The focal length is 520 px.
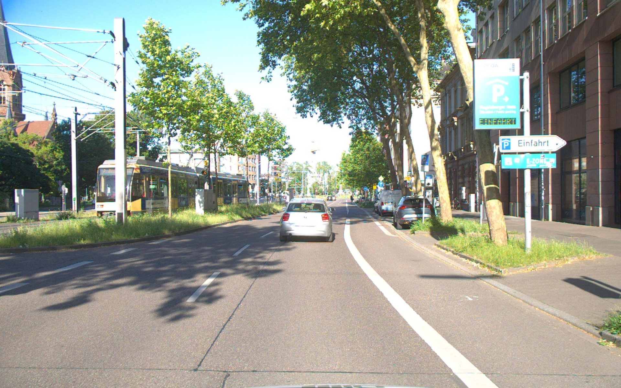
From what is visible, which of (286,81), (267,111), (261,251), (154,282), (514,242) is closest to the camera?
(154,282)

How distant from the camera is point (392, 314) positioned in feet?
22.3

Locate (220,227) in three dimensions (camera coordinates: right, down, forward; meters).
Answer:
(-4.44, 1.63, 24.38)

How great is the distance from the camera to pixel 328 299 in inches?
298

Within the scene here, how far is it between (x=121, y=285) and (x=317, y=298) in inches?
132

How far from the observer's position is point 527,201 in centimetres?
3270

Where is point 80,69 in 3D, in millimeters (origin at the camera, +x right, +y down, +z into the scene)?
(-9001, -4426, 19972)

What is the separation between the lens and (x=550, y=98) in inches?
1070

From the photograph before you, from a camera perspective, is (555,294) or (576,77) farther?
(576,77)

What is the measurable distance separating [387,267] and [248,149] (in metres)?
30.2

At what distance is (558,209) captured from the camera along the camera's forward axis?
27150 millimetres

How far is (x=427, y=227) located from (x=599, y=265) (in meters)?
10.1

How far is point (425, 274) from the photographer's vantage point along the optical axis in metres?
10.4

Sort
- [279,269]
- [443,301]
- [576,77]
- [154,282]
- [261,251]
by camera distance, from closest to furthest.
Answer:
[443,301]
[154,282]
[279,269]
[261,251]
[576,77]

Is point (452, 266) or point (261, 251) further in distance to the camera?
point (261, 251)

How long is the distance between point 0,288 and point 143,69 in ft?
58.2

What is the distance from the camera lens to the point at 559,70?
26.9 metres

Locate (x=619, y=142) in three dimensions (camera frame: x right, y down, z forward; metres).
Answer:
(12.39, -1.88, 21.32)

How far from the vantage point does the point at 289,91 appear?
120ft

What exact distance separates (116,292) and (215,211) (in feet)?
78.6

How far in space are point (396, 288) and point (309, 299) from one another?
1791 mm

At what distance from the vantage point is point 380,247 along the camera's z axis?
15723 mm

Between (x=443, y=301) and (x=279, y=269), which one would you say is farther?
(x=279, y=269)
